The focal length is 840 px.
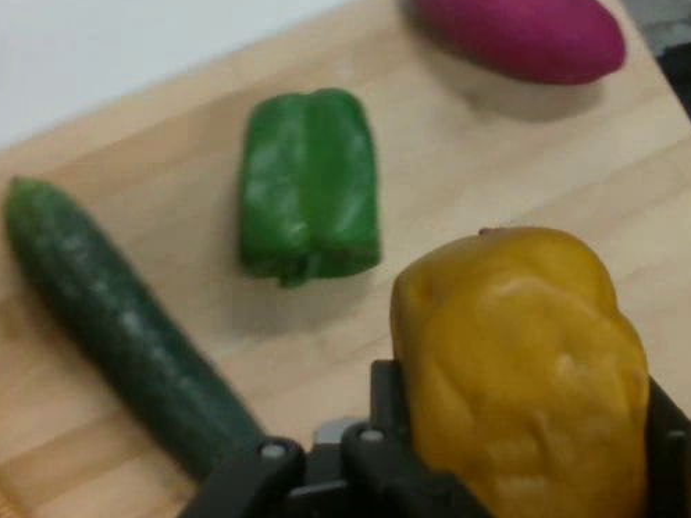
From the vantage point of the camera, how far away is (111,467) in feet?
1.278

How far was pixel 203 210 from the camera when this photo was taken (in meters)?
0.417

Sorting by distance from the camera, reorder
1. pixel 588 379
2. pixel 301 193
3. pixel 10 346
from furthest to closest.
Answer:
1. pixel 10 346
2. pixel 301 193
3. pixel 588 379

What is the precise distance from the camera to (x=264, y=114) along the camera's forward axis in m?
0.370

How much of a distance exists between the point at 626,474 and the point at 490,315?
3.4 centimetres

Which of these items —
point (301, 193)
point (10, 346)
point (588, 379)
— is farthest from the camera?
point (10, 346)

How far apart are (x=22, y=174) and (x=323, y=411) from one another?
0.616 ft

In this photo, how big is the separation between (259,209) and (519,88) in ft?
0.538

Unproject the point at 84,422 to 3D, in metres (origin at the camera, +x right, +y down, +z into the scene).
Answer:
(-0.120, 0.076, 0.394)

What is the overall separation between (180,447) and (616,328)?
25.3 cm

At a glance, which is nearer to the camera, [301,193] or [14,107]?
[301,193]

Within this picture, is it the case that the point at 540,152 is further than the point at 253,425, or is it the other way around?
the point at 540,152

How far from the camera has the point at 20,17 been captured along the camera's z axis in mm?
444

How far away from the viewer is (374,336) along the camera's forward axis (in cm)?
40.5

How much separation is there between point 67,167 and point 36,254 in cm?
6.5

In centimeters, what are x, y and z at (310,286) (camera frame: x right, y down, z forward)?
(-1.7, 1.4, 40.9)

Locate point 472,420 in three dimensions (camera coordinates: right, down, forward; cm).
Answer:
(2.1, 2.7, 14.2)

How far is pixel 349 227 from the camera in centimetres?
35.6

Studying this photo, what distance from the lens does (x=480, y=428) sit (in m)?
0.142

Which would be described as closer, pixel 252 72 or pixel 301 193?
pixel 301 193

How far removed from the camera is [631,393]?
0.473 feet

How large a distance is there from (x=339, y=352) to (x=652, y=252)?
0.163 metres

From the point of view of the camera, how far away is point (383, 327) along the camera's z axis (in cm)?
40.6
